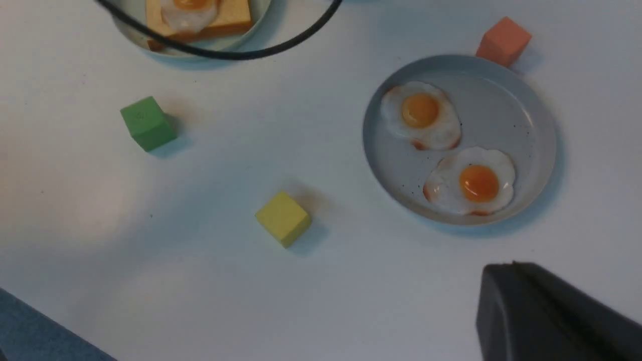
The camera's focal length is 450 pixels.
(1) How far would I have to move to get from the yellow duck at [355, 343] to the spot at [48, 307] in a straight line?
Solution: I can't answer that: there isn't a yellow duck in the photo.
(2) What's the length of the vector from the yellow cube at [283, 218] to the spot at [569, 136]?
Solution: 30.4 centimeters
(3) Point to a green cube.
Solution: [147, 124]
